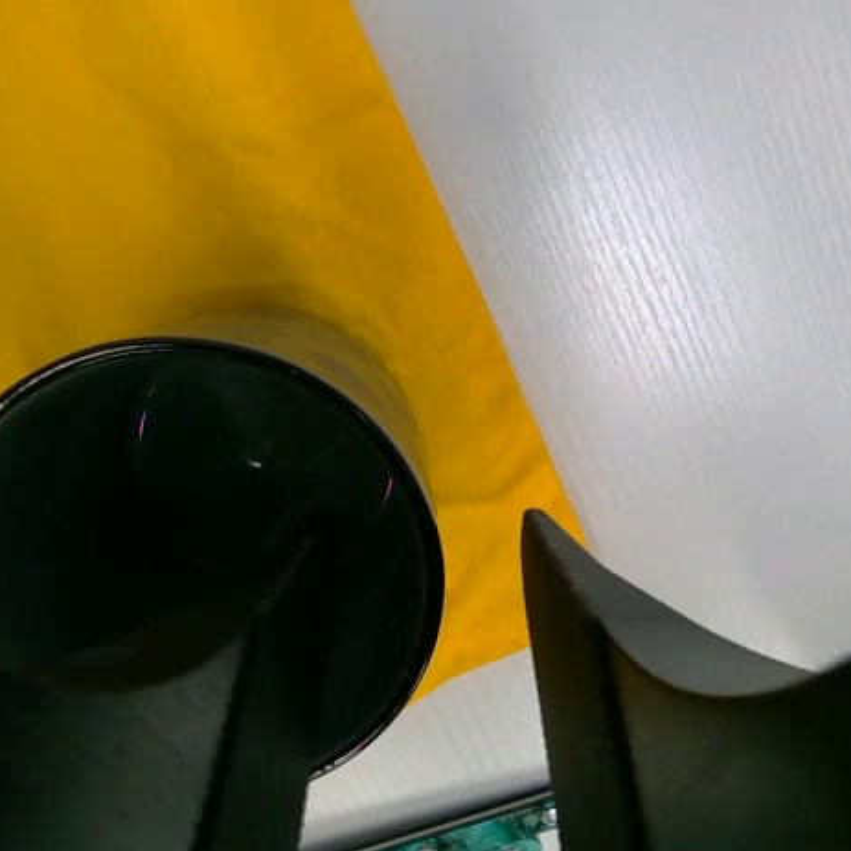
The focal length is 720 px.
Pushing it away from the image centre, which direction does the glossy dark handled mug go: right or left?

Left

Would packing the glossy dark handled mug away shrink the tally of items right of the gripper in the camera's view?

No

